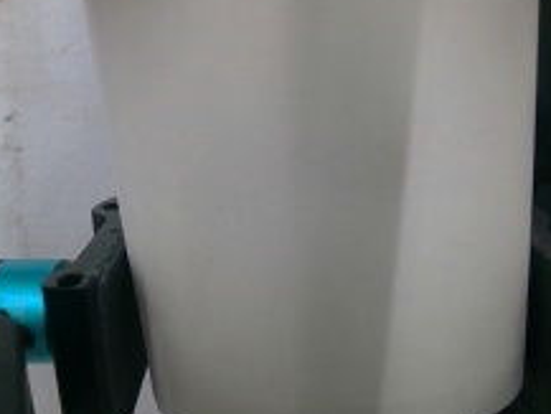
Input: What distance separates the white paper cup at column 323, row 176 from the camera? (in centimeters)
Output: 6.6 centimeters
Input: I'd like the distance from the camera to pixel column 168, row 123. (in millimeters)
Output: 69 millimeters
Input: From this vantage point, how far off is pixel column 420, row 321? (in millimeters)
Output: 70 millimeters
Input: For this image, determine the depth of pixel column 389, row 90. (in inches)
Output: 2.5 inches
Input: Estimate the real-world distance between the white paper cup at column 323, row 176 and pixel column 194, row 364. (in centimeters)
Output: 3.1 centimeters
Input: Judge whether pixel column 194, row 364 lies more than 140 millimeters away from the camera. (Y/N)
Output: N
